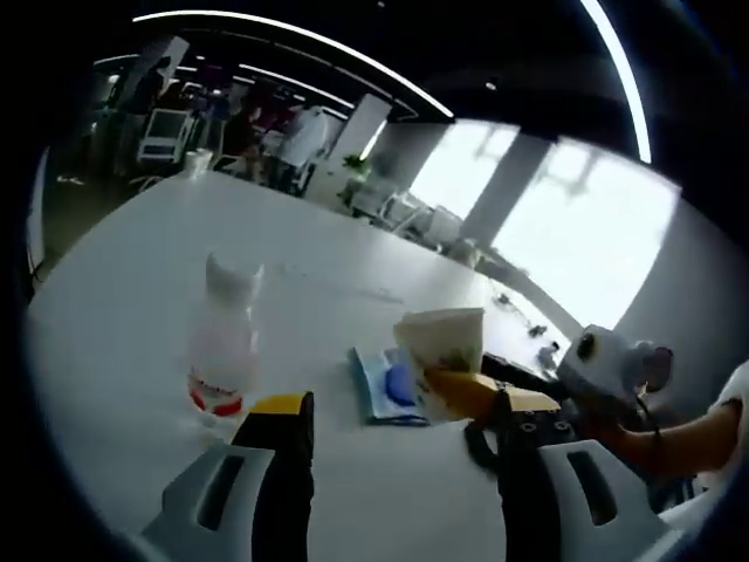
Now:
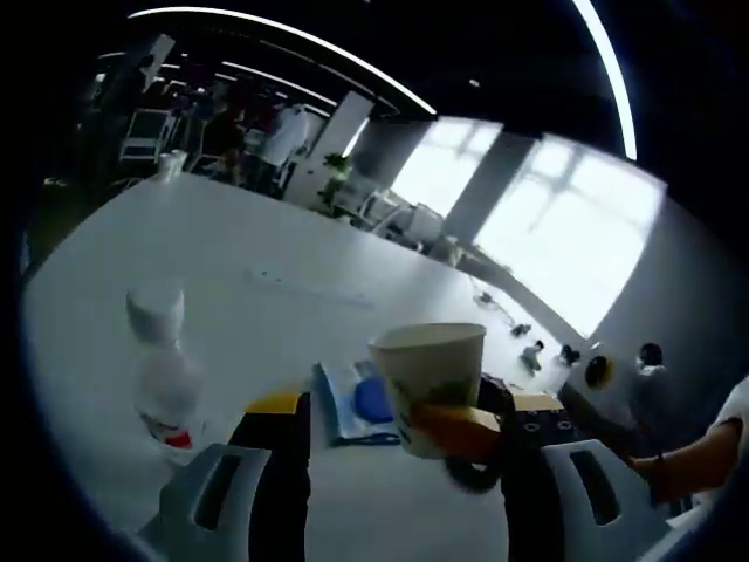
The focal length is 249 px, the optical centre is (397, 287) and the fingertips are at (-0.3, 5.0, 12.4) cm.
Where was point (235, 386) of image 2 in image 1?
[272, 368]
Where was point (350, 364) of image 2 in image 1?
[380, 352]
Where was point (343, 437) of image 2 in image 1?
[375, 416]
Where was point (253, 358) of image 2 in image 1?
[288, 343]
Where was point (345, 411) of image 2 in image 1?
[377, 392]
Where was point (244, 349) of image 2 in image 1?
[279, 334]
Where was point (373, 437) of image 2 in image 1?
[401, 418]
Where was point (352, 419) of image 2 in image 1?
[383, 400]
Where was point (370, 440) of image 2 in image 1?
[398, 421]
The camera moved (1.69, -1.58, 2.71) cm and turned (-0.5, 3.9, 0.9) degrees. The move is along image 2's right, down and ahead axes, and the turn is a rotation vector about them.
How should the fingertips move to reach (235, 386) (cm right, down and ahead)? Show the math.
In image 1: (272, 368)
Lens distortion: too large to triangulate
Estimated depth ≈ 22.0 cm
Right of the camera ≈ -18.2 cm
Down from the camera ≈ 11.2 cm
Offset = (right, down, depth) − fingertips = (-18.2, 11.2, 22.0) − (-0.3, 5.0, 12.4) = (-17.9, 6.2, 9.6) cm
Between the fingers? no
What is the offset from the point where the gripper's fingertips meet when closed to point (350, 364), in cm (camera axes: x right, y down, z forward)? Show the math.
In image 1: (380, 352)
Lens distortion: too large to triangulate
Estimated depth ≈ 34.6 cm
Right of the camera ≈ -6.9 cm
Down from the camera ≈ 11.2 cm
Offset = (right, down, depth) − fingertips = (-6.9, 11.2, 34.6) − (-0.3, 5.0, 12.4) = (-6.6, 6.2, 22.2) cm
Between the fingers? no
